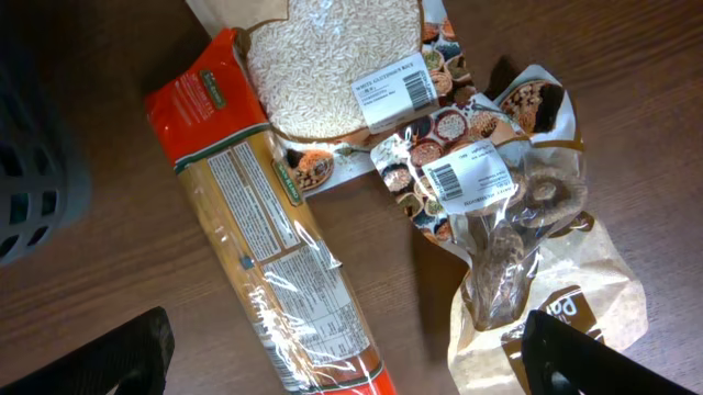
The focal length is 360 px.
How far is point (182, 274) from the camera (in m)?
0.286
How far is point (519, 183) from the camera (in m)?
0.223
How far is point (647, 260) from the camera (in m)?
0.271
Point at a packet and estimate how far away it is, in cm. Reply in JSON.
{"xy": [225, 154], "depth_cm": 22.3}
